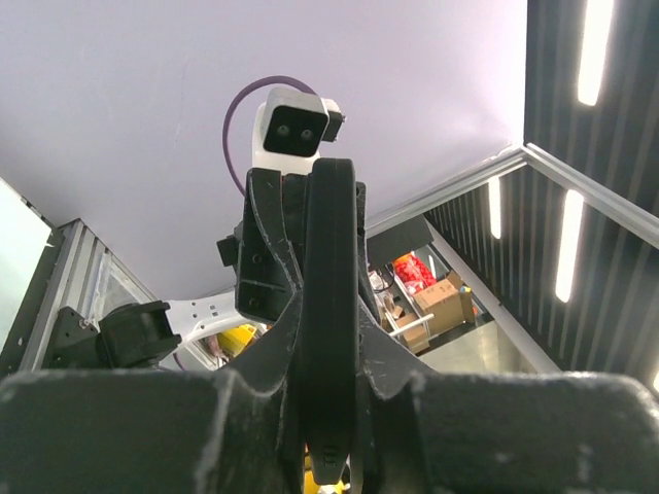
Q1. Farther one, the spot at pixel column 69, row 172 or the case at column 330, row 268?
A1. the spot at pixel column 69, row 172

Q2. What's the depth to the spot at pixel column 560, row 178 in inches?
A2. 33.2in

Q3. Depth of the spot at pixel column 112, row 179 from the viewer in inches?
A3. 27.5in

